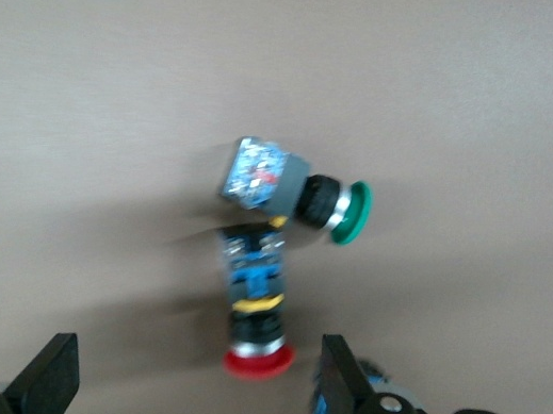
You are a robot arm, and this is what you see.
Prompt: Where in the image do you see a red button, and how far from the camera (in centimeters)? (Use 'none' if it's out of view.)
Response: (x=255, y=316), 21.5 centimeters

Prompt: Give the pixel coordinates of the green button. (Use 'none' if it's out of view.)
Response: (x=298, y=197)

